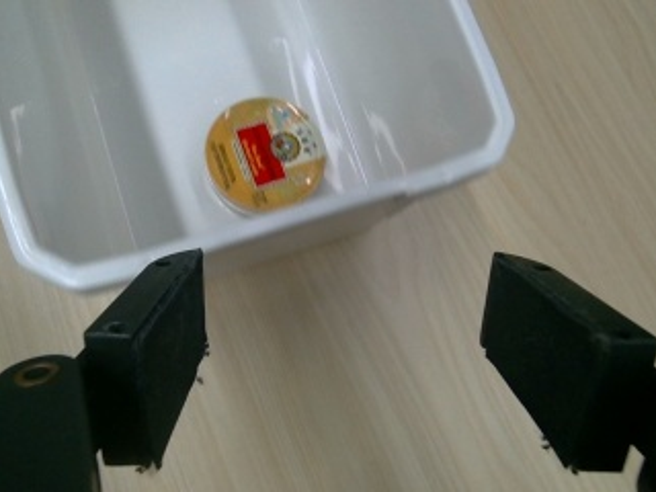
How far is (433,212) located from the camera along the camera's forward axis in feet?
0.998

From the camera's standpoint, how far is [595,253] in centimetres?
32.2

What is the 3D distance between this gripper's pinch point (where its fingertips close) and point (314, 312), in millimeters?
166

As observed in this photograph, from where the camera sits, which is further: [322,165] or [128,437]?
[322,165]

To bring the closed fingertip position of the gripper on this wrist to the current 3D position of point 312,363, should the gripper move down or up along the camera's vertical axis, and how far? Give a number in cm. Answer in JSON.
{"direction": "down", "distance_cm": 6.5}

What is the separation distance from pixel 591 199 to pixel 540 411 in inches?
11.57

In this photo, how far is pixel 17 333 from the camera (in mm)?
237

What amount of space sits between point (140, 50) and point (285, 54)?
96 millimetres

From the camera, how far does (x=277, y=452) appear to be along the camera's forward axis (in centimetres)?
25.5

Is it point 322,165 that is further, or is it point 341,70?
point 341,70

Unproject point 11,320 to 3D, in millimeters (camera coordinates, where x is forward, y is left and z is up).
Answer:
(237, 177, -42)

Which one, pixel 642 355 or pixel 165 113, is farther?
pixel 165 113

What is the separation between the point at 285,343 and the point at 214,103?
161 millimetres

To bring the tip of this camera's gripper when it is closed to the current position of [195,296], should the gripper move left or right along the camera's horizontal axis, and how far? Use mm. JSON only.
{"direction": "left", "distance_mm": 30}

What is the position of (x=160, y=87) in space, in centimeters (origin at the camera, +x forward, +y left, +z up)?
(28.2, 10.9, 10.3)

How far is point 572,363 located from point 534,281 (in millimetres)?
17

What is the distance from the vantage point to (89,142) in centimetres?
26.3

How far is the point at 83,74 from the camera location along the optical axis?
0.273 m

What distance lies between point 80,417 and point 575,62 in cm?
40.5

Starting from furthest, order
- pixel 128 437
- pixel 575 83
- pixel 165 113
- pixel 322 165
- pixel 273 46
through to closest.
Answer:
pixel 575 83, pixel 273 46, pixel 165 113, pixel 322 165, pixel 128 437

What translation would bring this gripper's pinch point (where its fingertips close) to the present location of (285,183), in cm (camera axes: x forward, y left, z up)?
(13.8, 2.6, 4.2)

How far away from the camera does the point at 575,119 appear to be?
342mm

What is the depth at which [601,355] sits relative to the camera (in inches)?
2.76

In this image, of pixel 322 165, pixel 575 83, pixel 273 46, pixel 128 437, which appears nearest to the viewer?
pixel 128 437

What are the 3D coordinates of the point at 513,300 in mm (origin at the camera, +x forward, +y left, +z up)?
(94, -38, -11)

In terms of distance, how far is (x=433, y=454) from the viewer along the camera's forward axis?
0.895ft

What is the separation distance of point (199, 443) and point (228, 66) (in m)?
0.237
